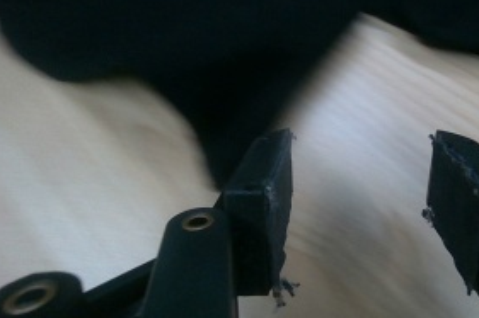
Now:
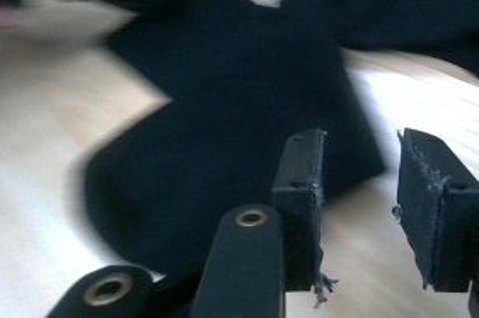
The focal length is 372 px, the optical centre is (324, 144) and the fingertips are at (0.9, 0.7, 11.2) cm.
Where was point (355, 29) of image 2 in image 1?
[434, 20]
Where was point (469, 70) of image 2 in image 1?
out of view
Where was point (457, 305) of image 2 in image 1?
out of view
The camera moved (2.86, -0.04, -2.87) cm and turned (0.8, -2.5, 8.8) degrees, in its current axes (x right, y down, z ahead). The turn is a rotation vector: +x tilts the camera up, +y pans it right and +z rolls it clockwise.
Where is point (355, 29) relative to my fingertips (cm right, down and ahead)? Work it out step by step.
Match in image 1: (434, 20)
Lens distortion: small
Corrected for the turn = (434, 20) rotated by (-0.8, 2.5, -8.8) degrees = (431, 7)
Disparity in x = 431 - 355 = 76 px
Pixels from centre = 431 - 324 = 107 px
Depth = (focal length * move right - pixels from centre * move ahead) / disparity = (372 * 2.86 - 107 * (-2.87)) / 76 = (1063.92 - (-307.09)) / 76 = 1371.01 / 76 = 18.0 cm
Right of the camera = (x - centre x) * depth / focal length = (355 - 324) * 18.0 / 372 = 1.5 cm
Down from the camera = (y - centre y) * depth / focal length = (29 - 144) * 18.0 / 372 = -5.6 cm
Offset = (right, down, depth) - fingertips = (1.5, -5.6, 18.0) - (0.9, 0.7, 11.2) = (0.6, -6.3, 6.8) cm
Between the fingers? no
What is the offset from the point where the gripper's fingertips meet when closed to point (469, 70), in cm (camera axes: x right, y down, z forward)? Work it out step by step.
Match in image 1: out of view, so can't triangulate
Depth by eye ≈ 17.3 cm
Right of the camera = (x - centre x) * depth / focal length = (469 - 324) * 17.3 / 372 = 6.7 cm
Down from the camera = (y - centre y) * depth / focal length = (70 - 144) * 17.3 / 372 = -3.4 cm
Offset = (right, down, depth) - fingertips = (6.7, -3.4, 17.3) - (0.9, 0.7, 11.2) = (5.8, -4.1, 6.1) cm
Between the fingers? no
